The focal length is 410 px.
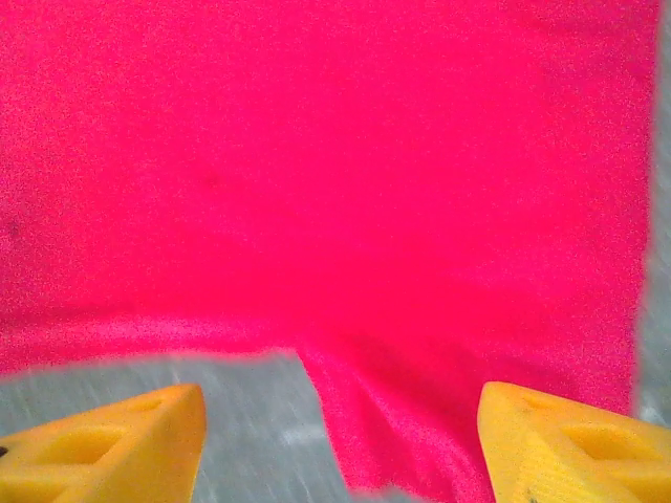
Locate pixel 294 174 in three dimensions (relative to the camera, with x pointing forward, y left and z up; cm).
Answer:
(25.7, 2.9, 4.6)

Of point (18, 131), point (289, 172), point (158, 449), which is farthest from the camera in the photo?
point (18, 131)

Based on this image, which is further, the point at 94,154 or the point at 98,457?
the point at 94,154

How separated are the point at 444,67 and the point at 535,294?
0.138 m

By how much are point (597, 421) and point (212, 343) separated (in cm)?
25.7

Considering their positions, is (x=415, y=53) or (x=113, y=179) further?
(x=113, y=179)

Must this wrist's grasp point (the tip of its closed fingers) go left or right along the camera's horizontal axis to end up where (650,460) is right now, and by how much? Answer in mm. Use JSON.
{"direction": "right", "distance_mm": 46}

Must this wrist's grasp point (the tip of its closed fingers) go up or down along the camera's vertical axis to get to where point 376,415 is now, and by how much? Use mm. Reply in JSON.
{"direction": "down", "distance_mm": 67}

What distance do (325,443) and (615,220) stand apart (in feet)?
0.712

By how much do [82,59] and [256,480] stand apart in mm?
342

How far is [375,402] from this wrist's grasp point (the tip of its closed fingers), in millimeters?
168

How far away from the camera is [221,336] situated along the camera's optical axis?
11.14 inches

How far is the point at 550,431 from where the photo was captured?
6.8 cm

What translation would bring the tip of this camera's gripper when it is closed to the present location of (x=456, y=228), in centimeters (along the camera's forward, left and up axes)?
(14.0, -6.6, 4.6)

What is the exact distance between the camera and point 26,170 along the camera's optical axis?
1.110 ft

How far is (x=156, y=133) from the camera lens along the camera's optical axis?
291mm

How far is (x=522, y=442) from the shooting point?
0.073m

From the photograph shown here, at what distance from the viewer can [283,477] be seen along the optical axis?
0.912 ft

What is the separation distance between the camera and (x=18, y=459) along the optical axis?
0.062 metres

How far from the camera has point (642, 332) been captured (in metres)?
0.212

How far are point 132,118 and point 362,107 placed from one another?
17.4cm

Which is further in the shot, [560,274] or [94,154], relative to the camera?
[94,154]

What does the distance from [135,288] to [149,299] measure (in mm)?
14

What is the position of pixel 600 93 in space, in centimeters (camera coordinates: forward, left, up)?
(21.2, -13.6, 8.1)

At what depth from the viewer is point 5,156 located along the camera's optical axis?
34.5 cm

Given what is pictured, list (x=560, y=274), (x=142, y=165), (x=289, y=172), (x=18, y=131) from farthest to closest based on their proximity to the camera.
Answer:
1. (x=18, y=131)
2. (x=142, y=165)
3. (x=289, y=172)
4. (x=560, y=274)

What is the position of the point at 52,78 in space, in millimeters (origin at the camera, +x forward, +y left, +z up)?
(326, 230, 136)
